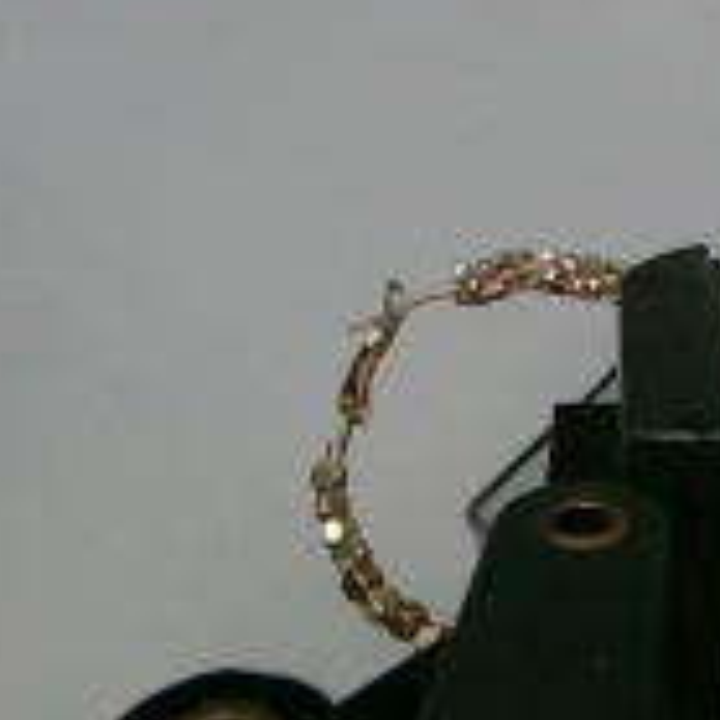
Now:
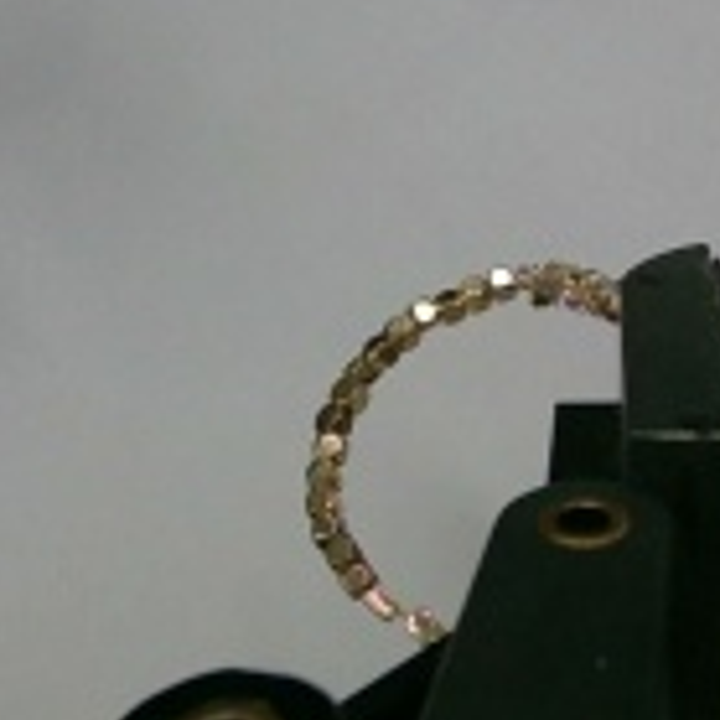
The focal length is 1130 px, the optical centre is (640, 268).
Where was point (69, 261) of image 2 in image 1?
out of view
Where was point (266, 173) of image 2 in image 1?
out of view
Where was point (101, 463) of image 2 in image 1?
out of view
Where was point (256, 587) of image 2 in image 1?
out of view
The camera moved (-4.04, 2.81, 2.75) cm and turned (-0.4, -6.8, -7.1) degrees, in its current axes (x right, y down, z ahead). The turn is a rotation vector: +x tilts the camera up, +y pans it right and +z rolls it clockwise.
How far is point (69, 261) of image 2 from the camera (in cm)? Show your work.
In image 1: out of view, so can't triangulate
Depth by eye ≈ 23.0 cm
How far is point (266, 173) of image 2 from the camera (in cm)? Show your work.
In image 1: out of view, so can't triangulate
Depth by eye ≈ 24.5 cm
